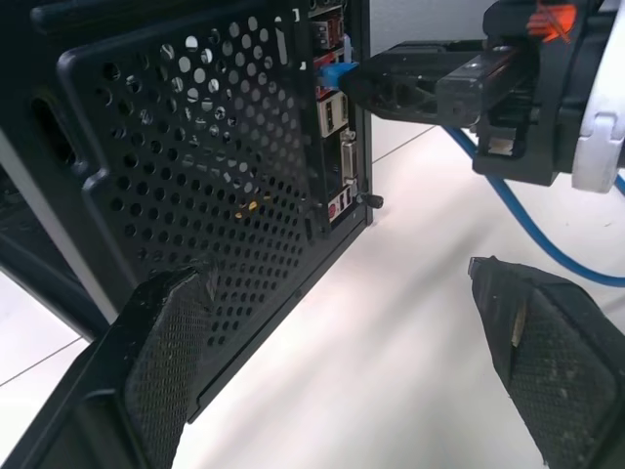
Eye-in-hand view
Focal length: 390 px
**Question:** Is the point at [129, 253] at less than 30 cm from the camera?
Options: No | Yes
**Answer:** Yes

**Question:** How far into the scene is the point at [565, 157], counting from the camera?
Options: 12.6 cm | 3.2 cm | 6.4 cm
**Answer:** 12.6 cm

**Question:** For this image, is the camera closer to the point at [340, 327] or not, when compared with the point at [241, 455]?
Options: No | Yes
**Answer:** No

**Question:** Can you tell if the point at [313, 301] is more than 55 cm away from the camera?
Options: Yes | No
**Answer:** No

